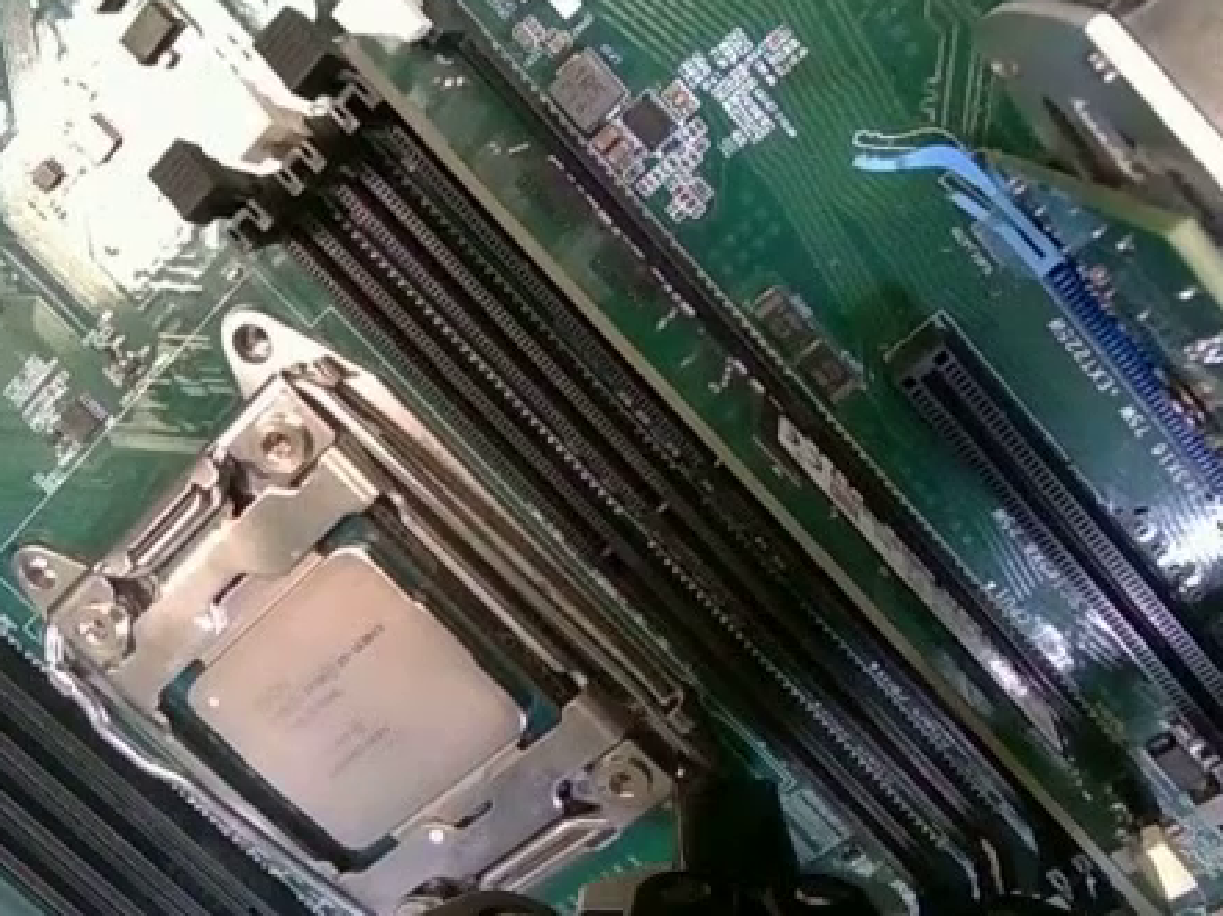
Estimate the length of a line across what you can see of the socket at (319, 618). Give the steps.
Actual size ≈ 8.2 cm
Opposite edges: (174, 489), (584, 852)
Size in pixels = √((584 − 174)² + (852 − 489)²) = 548 px
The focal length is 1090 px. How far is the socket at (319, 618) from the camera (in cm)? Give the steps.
Depth = focal length × actual size / size in pixels = 1090 × 8.2 / 548 = 16.3 cm
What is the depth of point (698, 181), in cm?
13.5
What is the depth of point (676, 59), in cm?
13.1
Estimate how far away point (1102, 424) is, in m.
0.14
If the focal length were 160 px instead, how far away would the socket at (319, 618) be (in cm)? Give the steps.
Depth = focal length × actual size / size in pixels = 160 × 8.2 / 548 = 2.4 cm
